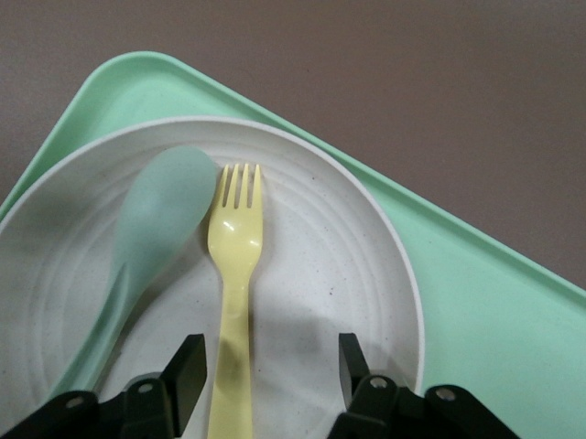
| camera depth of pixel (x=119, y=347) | 6.6 inches |
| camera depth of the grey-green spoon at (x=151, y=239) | 6.0 inches |
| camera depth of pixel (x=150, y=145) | 6.4 inches |
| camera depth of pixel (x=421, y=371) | 6.3 inches |
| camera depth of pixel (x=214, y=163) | 6.7 inches |
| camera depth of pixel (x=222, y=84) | 7.0 inches |
